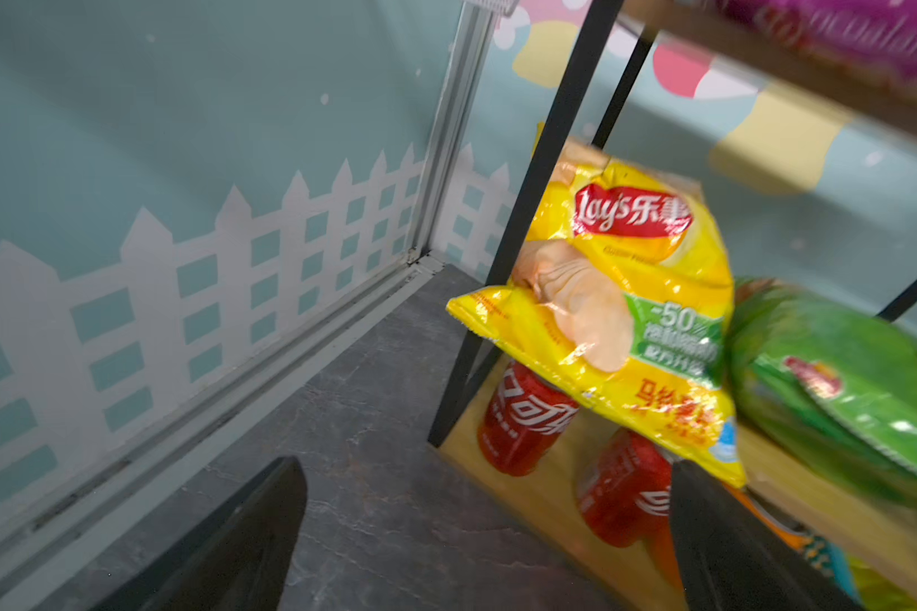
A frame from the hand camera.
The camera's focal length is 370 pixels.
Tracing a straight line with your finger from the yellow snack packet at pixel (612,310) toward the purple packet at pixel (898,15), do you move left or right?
Right.
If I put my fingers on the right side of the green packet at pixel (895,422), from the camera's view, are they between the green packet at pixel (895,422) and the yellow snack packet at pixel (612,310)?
No.
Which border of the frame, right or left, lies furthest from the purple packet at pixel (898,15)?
Left.
